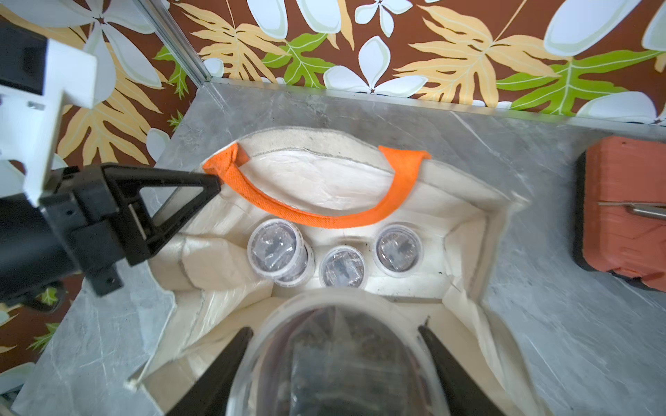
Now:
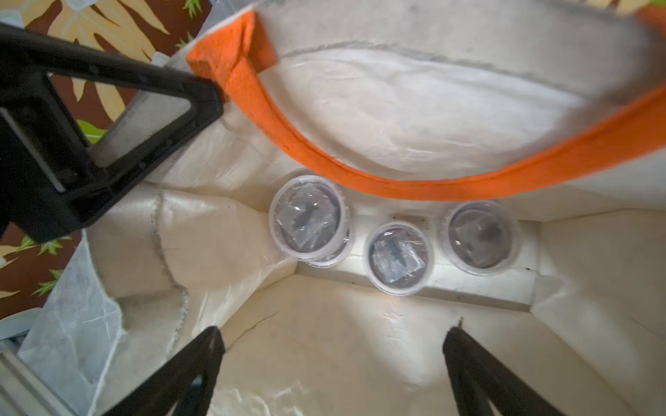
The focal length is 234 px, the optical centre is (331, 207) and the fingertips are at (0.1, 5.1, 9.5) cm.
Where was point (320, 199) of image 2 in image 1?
[283, 234]
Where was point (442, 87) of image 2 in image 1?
[336, 166]
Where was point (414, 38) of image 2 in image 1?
[315, 147]
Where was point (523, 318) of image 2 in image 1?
[437, 307]
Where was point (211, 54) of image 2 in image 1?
[216, 165]
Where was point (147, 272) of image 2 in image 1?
[179, 280]
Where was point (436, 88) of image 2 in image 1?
[333, 167]
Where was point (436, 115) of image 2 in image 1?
[338, 179]
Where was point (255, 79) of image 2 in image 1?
[238, 171]
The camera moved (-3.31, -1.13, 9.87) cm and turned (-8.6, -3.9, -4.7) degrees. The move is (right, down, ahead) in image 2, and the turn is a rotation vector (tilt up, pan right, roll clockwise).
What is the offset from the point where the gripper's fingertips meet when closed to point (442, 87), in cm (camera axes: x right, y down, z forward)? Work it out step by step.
Match in image 1: (336, 166)
Lens distortion: small
With the camera's turn undone = (336, 166) rotated by (8.6, 3.9, 4.7) degrees = (357, 130)
Disparity in x = 357 - 442 = -85 px
Pixels from centre = 357 - 331 = 26 px
Depth = (focal length * move right - pixels from centre * move ahead) / disparity = (234 * (-3.31) - 26 * 9.87) / (-85) = (-774.54 - 256.62) / (-85) = -1031.16 / (-85) = 12.1 cm
Right of the camera ≈ 5.8 cm
Down from the camera ≈ -5.8 cm
Offset = (right, down, depth) - fingertips = (5.8, -5.8, 12.1) - (0.1, 5.1, 9.5) = (5.7, -10.9, 2.6) cm
If I closed now, would that point be between the fingertips? no
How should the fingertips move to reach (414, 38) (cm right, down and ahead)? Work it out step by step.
Match in image 1: (315, 147)
Lens distortion: small
With the camera's turn undone = (315, 147) rotated by (8.6, 3.9, 4.7) degrees = (337, 107)
Disparity in x = 337 - 414 = -77 px
Pixels from centre = 337 - 331 = 6 px
Depth = (focal length * move right - pixels from centre * move ahead) / disparity = (234 * (-3.31) - 6 * 9.87) / (-77) = (-774.54 - 59.22) / (-77) = -833.76 / (-77) = 10.8 cm
Right of the camera ≈ 3.9 cm
Down from the camera ≈ -7.3 cm
Offset = (right, down, depth) - fingertips = (3.9, -7.3, 10.8) - (0.1, 5.1, 9.5) = (3.8, -12.4, 1.3) cm
If I closed now, would that point be between the fingertips? no
